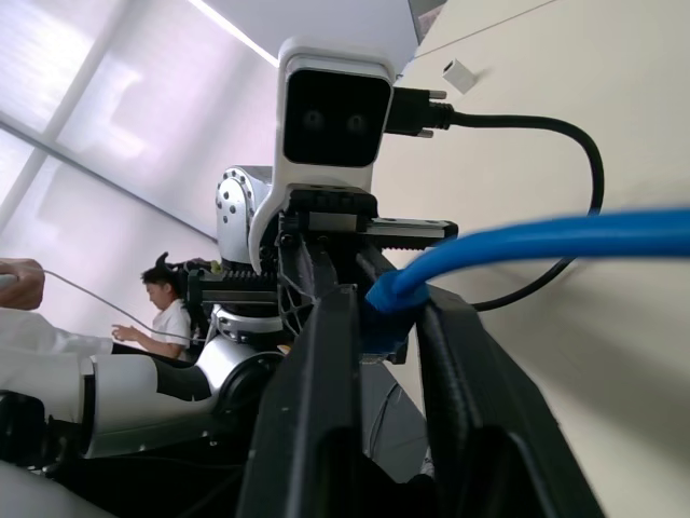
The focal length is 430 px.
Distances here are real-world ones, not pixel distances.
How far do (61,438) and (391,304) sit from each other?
0.888 ft

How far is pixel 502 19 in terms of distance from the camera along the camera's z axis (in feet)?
1.60

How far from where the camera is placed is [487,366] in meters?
0.07

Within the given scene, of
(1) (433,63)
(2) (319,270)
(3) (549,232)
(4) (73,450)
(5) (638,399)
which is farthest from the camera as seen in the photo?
(1) (433,63)

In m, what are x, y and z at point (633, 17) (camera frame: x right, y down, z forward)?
(0.217, -0.178, 0.311)

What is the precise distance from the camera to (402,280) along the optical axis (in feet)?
0.28

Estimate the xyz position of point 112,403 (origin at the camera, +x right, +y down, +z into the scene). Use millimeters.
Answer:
(-149, 94, 277)

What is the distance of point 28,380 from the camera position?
264mm

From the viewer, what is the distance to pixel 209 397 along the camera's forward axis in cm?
31.2

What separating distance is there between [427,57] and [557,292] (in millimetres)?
511

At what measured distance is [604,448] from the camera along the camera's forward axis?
0.20m

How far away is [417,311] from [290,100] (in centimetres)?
10.2

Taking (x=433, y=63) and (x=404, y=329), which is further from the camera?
(x=433, y=63)

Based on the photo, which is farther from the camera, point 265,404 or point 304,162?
point 304,162

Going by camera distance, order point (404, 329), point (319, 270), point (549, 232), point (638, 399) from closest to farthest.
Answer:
1. point (549, 232)
2. point (404, 329)
3. point (319, 270)
4. point (638, 399)

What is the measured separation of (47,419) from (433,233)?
25.7cm

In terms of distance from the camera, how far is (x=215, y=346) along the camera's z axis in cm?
32.8

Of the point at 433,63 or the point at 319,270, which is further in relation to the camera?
the point at 433,63

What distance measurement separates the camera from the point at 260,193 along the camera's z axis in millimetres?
237

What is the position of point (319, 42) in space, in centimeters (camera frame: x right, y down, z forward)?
(-0.7, -7.9, 15.5)

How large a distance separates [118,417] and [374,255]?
0.23 meters

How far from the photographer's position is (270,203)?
0.607 ft

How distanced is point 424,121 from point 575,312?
0.14 metres
